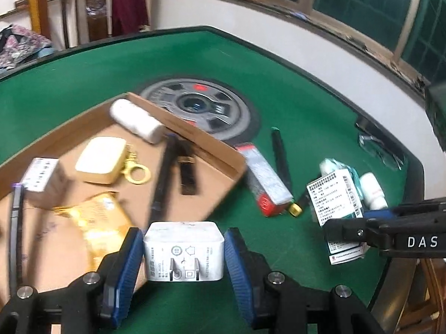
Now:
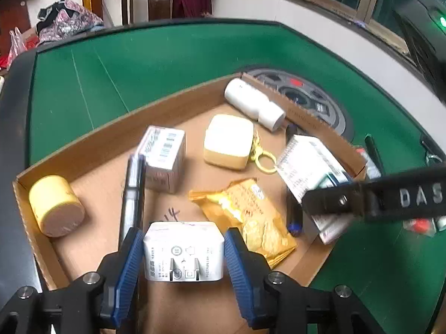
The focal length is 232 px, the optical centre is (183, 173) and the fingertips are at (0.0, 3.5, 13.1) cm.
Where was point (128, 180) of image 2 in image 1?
[13, 204]
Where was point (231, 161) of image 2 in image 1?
[98, 178]
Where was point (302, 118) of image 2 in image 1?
[180, 127]
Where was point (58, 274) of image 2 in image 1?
out of view
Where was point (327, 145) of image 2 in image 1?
[206, 148]
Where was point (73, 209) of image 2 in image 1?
out of view
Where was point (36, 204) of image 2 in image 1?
out of view
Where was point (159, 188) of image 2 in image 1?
[43, 206]
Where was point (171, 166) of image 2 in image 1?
[43, 190]
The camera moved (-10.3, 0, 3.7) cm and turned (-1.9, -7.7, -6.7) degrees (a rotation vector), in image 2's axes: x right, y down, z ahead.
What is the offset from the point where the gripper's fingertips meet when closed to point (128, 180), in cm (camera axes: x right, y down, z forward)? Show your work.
Match in image 1: (13, 204)
Lens distortion: too large to triangulate
Estimated depth ≈ 16.2 cm
Right of the camera = (x - centre x) * depth / focal length = (128 - 183) * 16.2 / 232 = -3.8 cm
Down from the camera = (y - centre y) * depth / focal length = (180 - 173) * 16.2 / 232 = 0.5 cm
From the fingertips = (right, down, depth) - fingertips = (-3.8, 0.5, 16.2) - (0.0, 3.5, 13.1) = (-3.8, -3.0, 3.1) cm
Would the fingertips close on that exact spot? no
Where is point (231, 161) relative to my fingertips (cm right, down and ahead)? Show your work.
Match in image 1: (98, 178)
Lens distortion: small
Without the rotation = (98, 178) rotated by (1.9, 7.7, 6.7) degrees = (132, 162)
Disparity in x = 132 - 231 = -99 px
Pixels from centre = 132 - 183 = -51 px
Depth = (focal length * move right - pixels from centre * move ahead) / disparity = (232 * (-10.3) - (-51) * 3.7) / (-99) = (-2389.6 - (-188.7)) / (-99) = -2200.9 / (-99) = 22.2 cm
Right of the camera = (x - centre x) * depth / focal length = (231 - 183) * 22.2 / 232 = 4.6 cm
Down from the camera = (y - centre y) * depth / focal length = (161 - 173) * 22.2 / 232 = -1.1 cm
From the fingertips = (right, down, depth) - fingertips = (4.6, -1.1, 22.2) - (0.0, 3.5, 13.1) = (4.6, -4.6, 9.1) cm
Would the fingertips close on that exact spot? no
